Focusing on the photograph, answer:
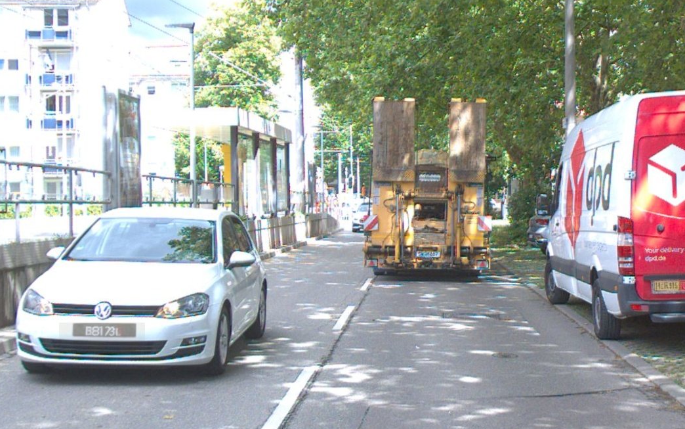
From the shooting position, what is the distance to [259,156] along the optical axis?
30.6 metres

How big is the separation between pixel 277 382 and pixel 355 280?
12.2 meters

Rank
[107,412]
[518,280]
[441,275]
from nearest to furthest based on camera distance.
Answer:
[107,412], [518,280], [441,275]

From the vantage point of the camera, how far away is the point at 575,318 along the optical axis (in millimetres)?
14174

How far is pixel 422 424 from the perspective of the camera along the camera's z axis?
7.35m

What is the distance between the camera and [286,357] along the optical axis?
10.8 meters

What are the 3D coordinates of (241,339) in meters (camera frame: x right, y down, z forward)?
(-0.98, 1.17, 10.54)

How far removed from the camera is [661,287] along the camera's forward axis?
10503 mm

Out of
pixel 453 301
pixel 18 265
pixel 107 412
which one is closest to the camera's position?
pixel 107 412

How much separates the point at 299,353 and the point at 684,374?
3.97 m

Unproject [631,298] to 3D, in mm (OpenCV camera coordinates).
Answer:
(2918, 810, 10508)

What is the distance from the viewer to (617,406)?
26.1ft

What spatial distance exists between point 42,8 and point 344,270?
54.0 metres

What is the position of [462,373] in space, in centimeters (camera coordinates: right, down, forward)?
(110, 139, 967)

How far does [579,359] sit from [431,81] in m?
21.0

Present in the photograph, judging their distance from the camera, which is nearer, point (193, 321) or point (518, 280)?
point (193, 321)

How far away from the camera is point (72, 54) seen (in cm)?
7274

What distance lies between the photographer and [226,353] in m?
9.94

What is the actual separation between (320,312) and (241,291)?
4.86 metres

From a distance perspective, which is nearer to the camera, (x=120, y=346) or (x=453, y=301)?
(x=120, y=346)

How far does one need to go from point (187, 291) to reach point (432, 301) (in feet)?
25.8

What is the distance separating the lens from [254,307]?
11.3m
